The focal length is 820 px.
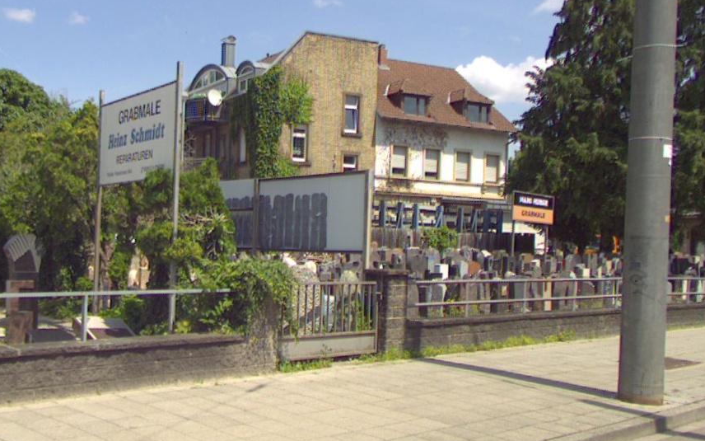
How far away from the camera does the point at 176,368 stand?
746 centimetres

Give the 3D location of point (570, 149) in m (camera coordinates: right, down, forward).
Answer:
(8.32, -2.63, 34.84)

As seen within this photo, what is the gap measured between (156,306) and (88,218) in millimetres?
3188

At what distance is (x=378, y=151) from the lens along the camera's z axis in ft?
151

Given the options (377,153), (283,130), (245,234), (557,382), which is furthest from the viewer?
(377,153)

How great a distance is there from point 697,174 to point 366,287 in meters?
23.3

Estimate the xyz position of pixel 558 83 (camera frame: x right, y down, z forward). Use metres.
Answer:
(8.02, -5.24, 35.50)

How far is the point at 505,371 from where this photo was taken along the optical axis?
31.3 ft

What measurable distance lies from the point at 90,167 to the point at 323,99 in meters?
34.0

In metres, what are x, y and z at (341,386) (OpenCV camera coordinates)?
(-0.12, 1.52, 7.89)

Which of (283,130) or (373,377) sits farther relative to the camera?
(283,130)

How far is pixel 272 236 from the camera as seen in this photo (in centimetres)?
1152

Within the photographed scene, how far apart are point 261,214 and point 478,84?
45383mm

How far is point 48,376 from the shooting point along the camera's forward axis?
635 cm

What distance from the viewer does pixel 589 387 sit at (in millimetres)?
9003

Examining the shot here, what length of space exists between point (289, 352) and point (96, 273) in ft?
13.5

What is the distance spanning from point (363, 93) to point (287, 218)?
114 feet

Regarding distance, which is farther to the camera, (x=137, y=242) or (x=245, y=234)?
(x=245, y=234)

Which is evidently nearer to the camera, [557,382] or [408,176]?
[557,382]

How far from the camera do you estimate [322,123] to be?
43985mm

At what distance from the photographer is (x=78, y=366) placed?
6595mm

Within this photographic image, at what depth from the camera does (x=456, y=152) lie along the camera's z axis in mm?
49152

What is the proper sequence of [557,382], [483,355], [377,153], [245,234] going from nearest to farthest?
[557,382] → [483,355] → [245,234] → [377,153]
